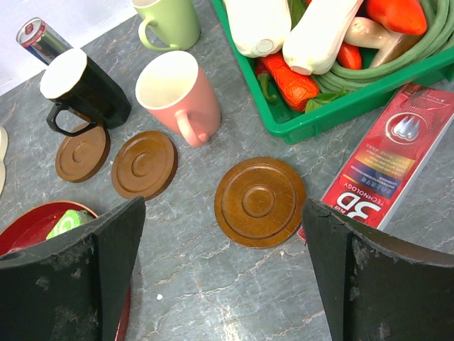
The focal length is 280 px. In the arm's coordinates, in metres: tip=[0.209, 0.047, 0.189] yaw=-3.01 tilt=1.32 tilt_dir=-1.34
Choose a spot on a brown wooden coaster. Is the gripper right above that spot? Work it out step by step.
Brown wooden coaster: pixel (260, 195)
Spot straight below the gripper: (283, 249)
Offset right in the image: about -0.020 m
Offset up in the image: about 0.062 m
Image right, in the arm's axes = (cos(yaw), sin(yaw)) = (cos(-3.01), sin(-3.01)) = (-0.991, -0.131)
Image up, in the arm's axes = (-sin(yaw), cos(yaw)) = (0.131, -0.991)
Move = offset right * image right + offset up * image up = -0.020 * (-0.991, -0.131) + 0.062 * (0.131, -0.991) = (0.028, -0.059) m
New position = tip + move = (0.209, 0.047) + (0.028, -0.059) = (0.237, -0.012) m
Length of the move = sqrt(0.028^2 + (-0.059)^2) = 0.065 m
Lined up (within 0.02 m)? 0.065 >= 0.02, so no
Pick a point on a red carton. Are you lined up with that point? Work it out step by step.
Red carton: pixel (367, 191)
Spot straight below the gripper: (283, 249)
Offset right in the image: about 0.090 m
Offset up in the image: about 0.042 m
Image right, in the arm's axes = (cos(yaw), sin(yaw)) = (cos(-3.01), sin(-3.01)) = (-0.991, -0.131)
Image up, in the arm's axes = (-sin(yaw), cos(yaw)) = (0.131, -0.991)
Move = offset right * image right + offset up * image up = 0.090 * (-0.991, -0.131) + 0.042 * (0.131, -0.991) = (-0.084, -0.053) m
New position = tip + move = (0.209, 0.047) + (-0.084, -0.053) = (0.125, -0.006) m
Length of the move = sqrt((-0.084)^2 + (-0.053)^2) = 0.099 m
Lined up (within 0.02 m)? 0.099 >= 0.02, so no
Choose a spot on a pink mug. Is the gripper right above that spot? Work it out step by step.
Pink mug: pixel (174, 89)
Spot straight below the gripper: (283, 249)
Offset right in the image: about -0.109 m
Offset up in the image: about 0.198 m
Image right, in the arm's axes = (cos(yaw), sin(yaw)) = (cos(-3.01), sin(-3.01)) = (-0.991, -0.131)
Image up, in the arm's axes = (-sin(yaw), cos(yaw)) = (0.131, -0.991)
Move = offset right * image right + offset up * image up = -0.109 * (-0.991, -0.131) + 0.198 * (0.131, -0.991) = (0.134, -0.182) m
New position = tip + move = (0.209, 0.047) + (0.134, -0.182) = (0.343, -0.135) m
Length of the move = sqrt(0.134^2 + (-0.182)^2) = 0.226 m
Lined up (within 0.02 m)? 0.226 >= 0.02, so no
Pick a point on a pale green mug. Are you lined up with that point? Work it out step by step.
Pale green mug: pixel (172, 19)
Spot straight below the gripper: (283, 249)
Offset right in the image: about -0.122 m
Offset up in the image: about 0.335 m
Image right, in the arm's axes = (cos(yaw), sin(yaw)) = (cos(-3.01), sin(-3.01)) = (-0.991, -0.131)
Image up, in the arm's axes = (-sin(yaw), cos(yaw)) = (0.131, -0.991)
Move = offset right * image right + offset up * image up = -0.122 * (-0.991, -0.131) + 0.335 * (0.131, -0.991) = (0.165, -0.316) m
New position = tip + move = (0.209, 0.047) + (0.165, -0.316) = (0.374, -0.269) m
Length of the move = sqrt(0.165^2 + (-0.316)^2) = 0.356 m
Lined up (within 0.02 m)? 0.356 >= 0.02, so no
